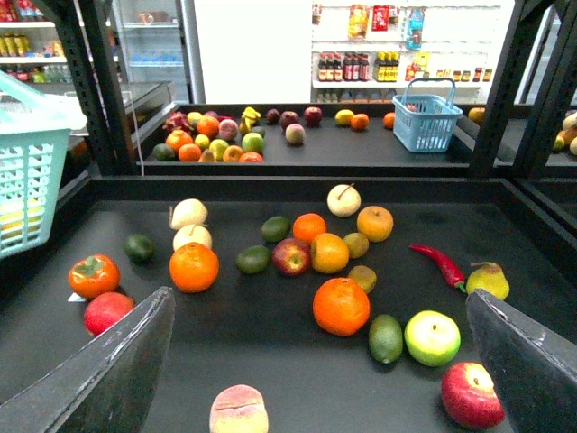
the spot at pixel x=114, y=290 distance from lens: 71.6 cm
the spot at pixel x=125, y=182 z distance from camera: 103.7 cm
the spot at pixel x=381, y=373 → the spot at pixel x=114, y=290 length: 53.0 cm
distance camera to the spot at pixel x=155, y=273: 77.4 cm
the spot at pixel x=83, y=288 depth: 67.5 cm
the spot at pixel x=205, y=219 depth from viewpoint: 91.5 cm
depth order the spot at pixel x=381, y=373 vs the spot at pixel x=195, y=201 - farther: the spot at pixel x=195, y=201
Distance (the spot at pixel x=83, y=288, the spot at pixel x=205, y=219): 32.5 cm
